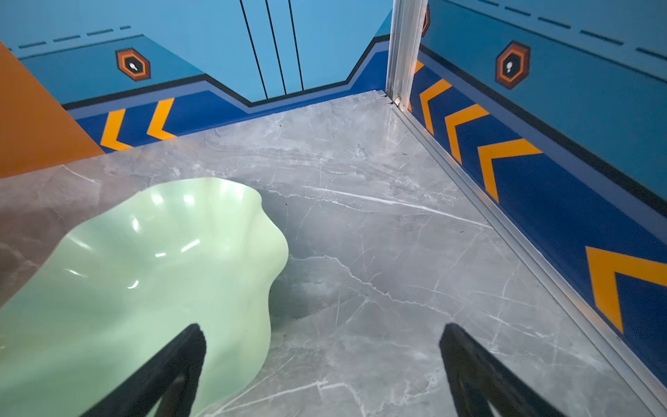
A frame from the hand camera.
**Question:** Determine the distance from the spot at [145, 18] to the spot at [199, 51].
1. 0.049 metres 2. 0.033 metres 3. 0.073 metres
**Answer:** 3. 0.073 metres

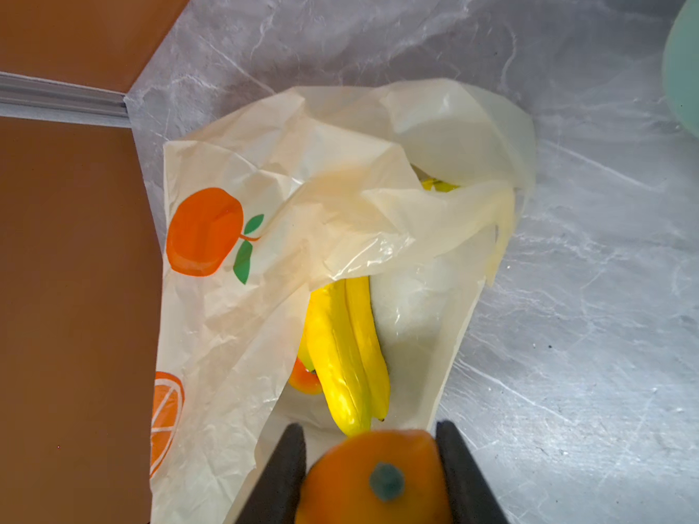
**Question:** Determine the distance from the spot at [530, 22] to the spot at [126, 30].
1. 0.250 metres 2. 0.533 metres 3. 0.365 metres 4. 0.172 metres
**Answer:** 2. 0.533 metres

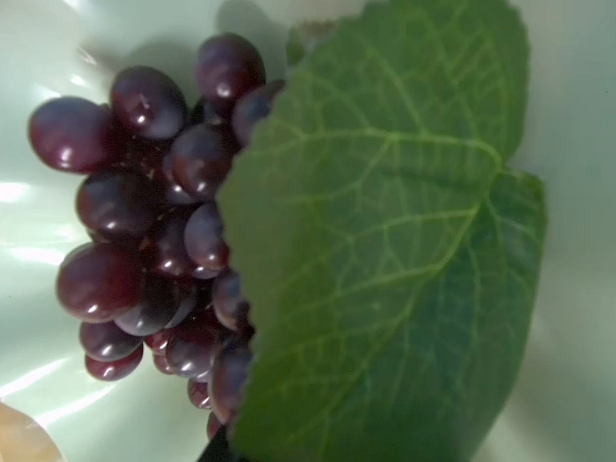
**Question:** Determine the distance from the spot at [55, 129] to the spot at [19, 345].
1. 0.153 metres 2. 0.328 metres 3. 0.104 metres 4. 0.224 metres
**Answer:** 3. 0.104 metres

